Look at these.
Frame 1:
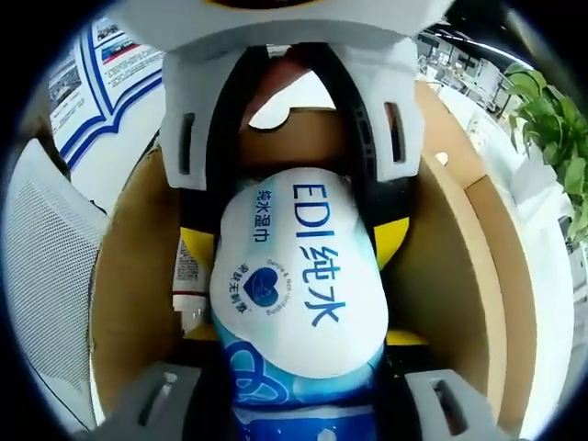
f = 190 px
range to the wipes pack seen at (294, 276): 7 cm
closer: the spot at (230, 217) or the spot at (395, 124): the spot at (395, 124)
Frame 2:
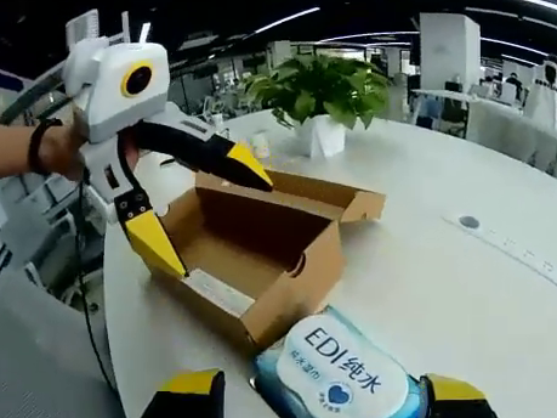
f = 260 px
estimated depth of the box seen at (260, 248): 40 cm
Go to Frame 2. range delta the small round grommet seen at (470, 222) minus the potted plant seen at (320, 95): -24 cm
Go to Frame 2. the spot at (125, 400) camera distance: 21 cm
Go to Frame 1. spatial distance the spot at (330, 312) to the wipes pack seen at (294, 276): 2 cm
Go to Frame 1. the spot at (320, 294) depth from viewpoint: 7 cm
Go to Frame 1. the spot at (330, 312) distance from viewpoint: 7 cm
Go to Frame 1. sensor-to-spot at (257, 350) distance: 6 cm
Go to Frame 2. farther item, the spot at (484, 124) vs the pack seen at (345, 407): the spot at (484, 124)
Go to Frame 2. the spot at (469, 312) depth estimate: 22 cm
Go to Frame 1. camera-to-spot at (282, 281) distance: 7 cm
